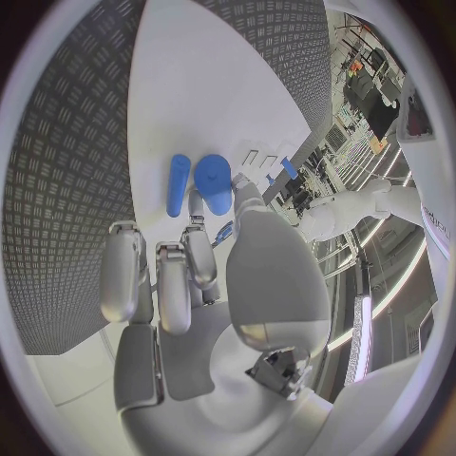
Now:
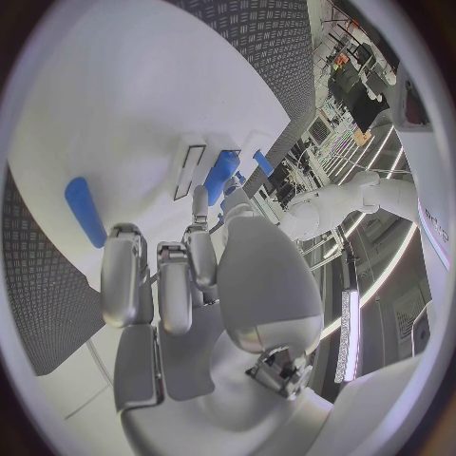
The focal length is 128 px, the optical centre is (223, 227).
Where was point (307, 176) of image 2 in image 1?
[324, 183]
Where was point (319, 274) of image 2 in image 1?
[333, 283]
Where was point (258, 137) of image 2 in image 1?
[287, 146]
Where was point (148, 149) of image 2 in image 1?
[223, 146]
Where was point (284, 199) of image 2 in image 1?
[300, 206]
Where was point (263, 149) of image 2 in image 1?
[289, 156]
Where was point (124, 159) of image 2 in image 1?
[209, 149]
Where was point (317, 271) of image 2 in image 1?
[331, 280]
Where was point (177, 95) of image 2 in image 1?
[248, 113]
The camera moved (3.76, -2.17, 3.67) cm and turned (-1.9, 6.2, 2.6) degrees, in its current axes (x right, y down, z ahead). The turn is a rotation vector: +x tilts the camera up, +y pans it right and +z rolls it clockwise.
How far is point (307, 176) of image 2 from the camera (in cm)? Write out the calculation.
In image 1: (324, 183)
Lens distortion: too large to triangulate
Estimated depth: about 65.7 cm
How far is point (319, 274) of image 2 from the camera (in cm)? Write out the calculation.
In image 1: (333, 283)
Lens distortion: too large to triangulate
Estimated depth: about 204.4 cm
